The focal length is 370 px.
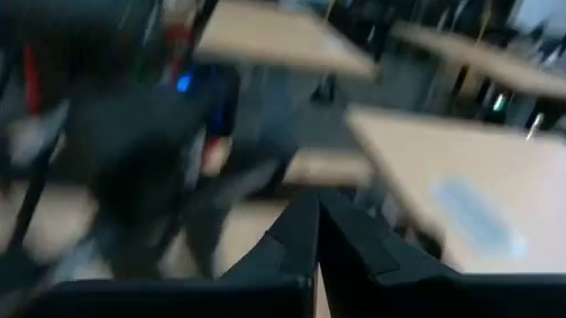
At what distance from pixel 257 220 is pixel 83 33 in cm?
37.3

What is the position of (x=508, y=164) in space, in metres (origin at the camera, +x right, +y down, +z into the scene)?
(0.532, 0.013, 0.852)

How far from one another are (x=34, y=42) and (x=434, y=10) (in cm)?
405.3

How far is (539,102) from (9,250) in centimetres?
289.8

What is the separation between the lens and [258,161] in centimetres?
22.7

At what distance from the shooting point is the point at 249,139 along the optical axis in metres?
0.226

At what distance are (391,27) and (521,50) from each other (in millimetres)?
1153

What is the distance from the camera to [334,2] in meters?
3.450

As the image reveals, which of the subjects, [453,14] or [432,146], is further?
[453,14]

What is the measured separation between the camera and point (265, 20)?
205.7 centimetres

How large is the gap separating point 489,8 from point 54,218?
433.5 cm

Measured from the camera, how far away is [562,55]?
2.913 metres

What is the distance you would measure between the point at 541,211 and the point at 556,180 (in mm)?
207

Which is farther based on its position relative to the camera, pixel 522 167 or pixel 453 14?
pixel 453 14

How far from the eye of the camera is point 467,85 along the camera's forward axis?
3932mm

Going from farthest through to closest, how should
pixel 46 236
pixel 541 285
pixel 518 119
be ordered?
1. pixel 518 119
2. pixel 46 236
3. pixel 541 285

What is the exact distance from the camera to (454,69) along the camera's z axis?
4.078 m

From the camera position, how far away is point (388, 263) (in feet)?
0.210

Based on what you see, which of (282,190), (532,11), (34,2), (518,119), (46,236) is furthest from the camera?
(532,11)

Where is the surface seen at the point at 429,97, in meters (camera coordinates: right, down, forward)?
(1.544, -0.650, 3.792)

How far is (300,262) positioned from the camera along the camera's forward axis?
6.4cm

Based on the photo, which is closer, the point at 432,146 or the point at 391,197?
the point at 391,197

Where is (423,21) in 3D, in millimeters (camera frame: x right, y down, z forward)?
(1439, -1397, 3628)
